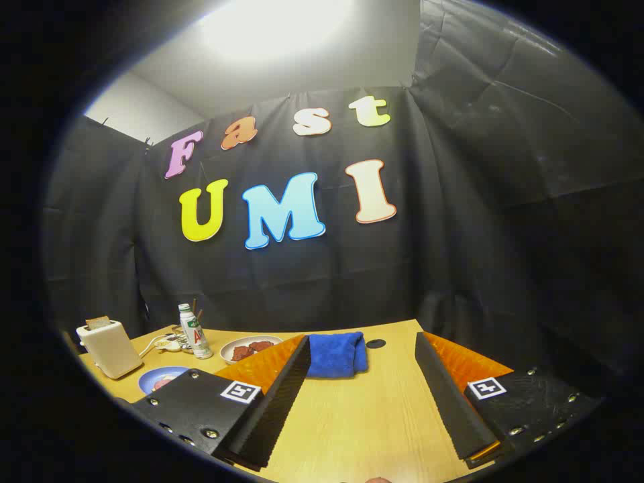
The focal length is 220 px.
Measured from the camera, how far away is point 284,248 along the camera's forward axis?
2.752 feet

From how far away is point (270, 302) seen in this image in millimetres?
821

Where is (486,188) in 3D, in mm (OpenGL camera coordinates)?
(503, 198, -513)

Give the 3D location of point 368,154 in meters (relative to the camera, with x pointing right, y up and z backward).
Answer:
(0.183, 0.424, -0.832)

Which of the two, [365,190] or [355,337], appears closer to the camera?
[355,337]

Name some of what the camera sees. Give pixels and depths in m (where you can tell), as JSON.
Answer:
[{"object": "white plate", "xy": [227, 353], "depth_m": 0.527}, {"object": "blue plate", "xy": [162, 380]}, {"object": "light wooden tabletop", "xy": [361, 422]}, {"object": "small white bottle", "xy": [193, 331], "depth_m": 0.499}, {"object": "bread slice", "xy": [97, 323]}]

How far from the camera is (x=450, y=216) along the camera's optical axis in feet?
2.270

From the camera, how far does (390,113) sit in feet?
2.731

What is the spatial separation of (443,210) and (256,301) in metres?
0.849

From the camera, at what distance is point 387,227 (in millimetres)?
786

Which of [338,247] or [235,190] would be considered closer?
[338,247]

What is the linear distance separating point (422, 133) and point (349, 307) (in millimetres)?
895

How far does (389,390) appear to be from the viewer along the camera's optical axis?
290 millimetres

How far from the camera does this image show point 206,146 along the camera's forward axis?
99.9 centimetres

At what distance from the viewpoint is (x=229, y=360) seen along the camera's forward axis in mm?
471

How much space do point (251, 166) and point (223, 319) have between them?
80.7 centimetres

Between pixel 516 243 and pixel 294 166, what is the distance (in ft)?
2.916

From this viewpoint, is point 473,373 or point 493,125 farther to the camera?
point 493,125
